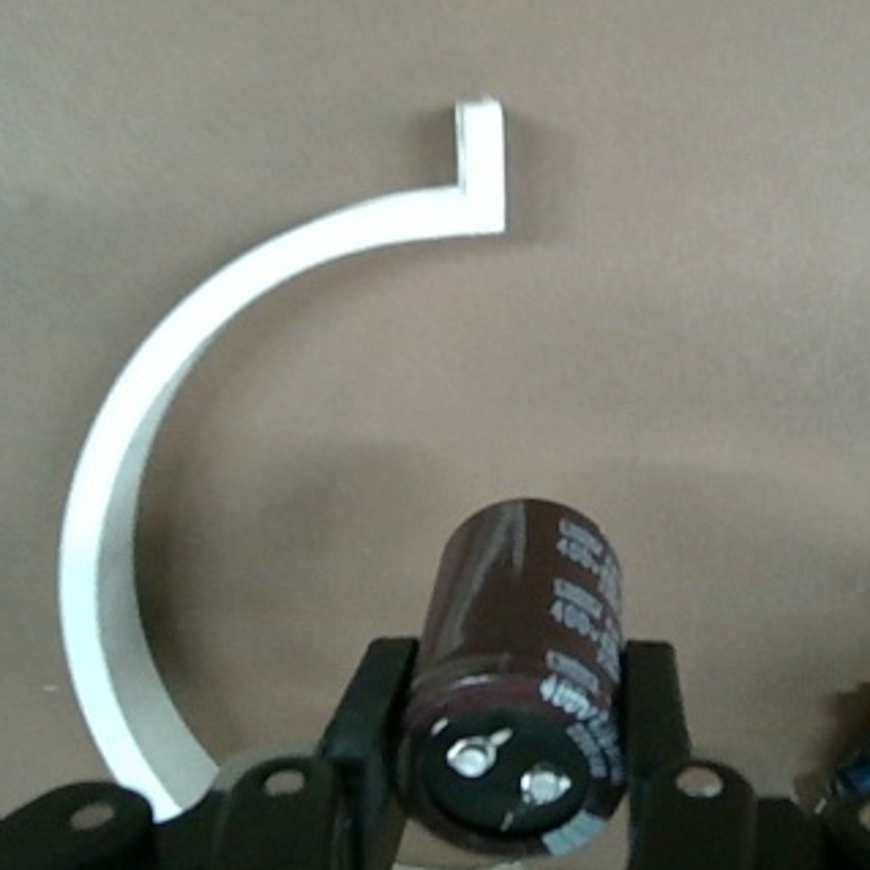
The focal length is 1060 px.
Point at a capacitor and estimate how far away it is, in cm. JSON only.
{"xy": [511, 754], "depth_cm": 12.6}
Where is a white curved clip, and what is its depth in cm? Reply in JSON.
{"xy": [148, 745], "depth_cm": 21.0}
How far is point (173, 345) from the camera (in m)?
0.205
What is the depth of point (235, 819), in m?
0.111
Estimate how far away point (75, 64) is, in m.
0.215
